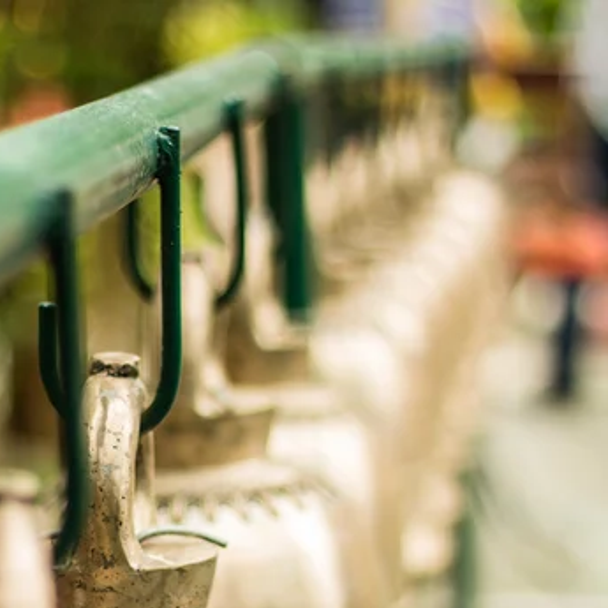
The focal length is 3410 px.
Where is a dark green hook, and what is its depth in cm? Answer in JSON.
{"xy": [238, 224], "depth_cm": 199.5}
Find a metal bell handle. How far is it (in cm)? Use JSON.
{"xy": [111, 466], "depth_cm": 151.9}
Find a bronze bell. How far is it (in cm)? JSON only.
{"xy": [293, 563], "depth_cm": 186.2}
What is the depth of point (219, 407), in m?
1.840
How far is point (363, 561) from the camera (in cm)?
194.0
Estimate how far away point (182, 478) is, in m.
1.831
